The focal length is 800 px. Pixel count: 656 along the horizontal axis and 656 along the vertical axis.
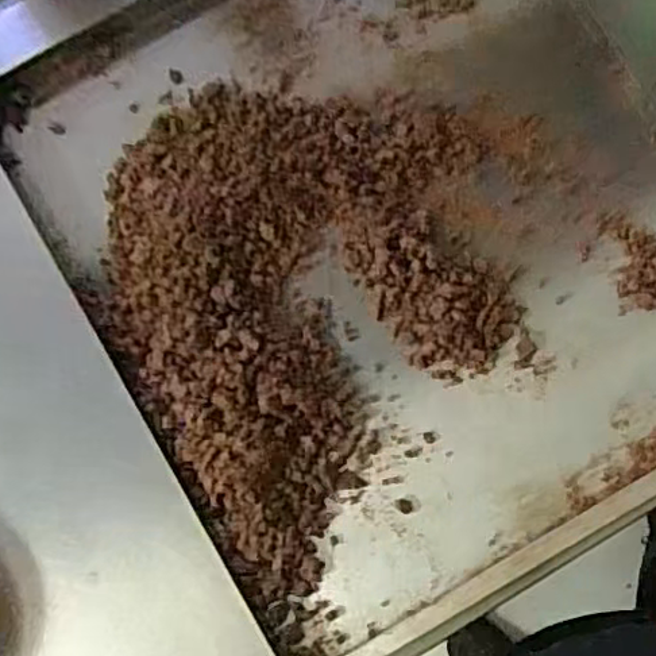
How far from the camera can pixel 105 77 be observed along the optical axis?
840 mm

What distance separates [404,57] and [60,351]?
405mm

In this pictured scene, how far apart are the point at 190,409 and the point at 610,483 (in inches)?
14.28

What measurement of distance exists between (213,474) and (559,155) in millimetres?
415

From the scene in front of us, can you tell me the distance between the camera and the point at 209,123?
79.3 centimetres

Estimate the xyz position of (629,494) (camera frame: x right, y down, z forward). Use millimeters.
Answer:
(245, 135, 609)

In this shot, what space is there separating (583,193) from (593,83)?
0.107 m

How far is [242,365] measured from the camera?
71.5 centimetres

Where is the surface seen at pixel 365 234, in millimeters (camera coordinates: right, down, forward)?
(37, -81, 740)

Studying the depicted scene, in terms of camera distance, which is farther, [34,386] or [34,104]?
[34,104]

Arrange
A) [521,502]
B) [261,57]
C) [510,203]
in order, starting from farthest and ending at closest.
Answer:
[261,57], [510,203], [521,502]

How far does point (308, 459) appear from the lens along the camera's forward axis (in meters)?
0.696

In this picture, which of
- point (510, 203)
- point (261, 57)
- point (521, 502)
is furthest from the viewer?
point (261, 57)

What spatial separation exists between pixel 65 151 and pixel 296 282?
24.5 cm

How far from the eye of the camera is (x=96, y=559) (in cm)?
72.5

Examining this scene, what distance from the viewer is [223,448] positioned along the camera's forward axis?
0.693 m

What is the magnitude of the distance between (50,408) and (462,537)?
0.372 m

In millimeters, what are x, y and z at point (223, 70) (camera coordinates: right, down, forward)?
(-85, -228, 813)

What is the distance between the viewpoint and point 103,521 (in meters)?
0.728

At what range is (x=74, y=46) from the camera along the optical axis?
2.818 feet

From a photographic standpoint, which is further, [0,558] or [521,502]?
[0,558]

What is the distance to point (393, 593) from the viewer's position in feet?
2.175

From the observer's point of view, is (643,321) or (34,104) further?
(34,104)
